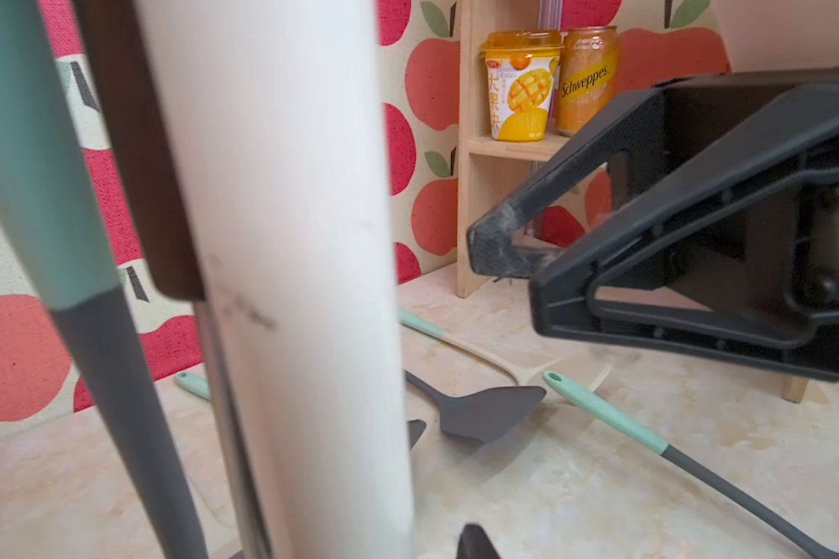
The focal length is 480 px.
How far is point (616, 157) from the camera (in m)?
0.15
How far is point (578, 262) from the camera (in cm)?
11.4
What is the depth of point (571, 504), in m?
0.39
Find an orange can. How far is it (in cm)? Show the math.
Location: (593, 46)
Endpoints: (559, 77), (614, 83)
Size in the image = √((614 - 559)² + (83 - 77)²) = 55 px
Real size ≈ 6.3 cm
Depth = focal length · real size / size in the image = 480 · 6.3 / 55 = 55.0 cm
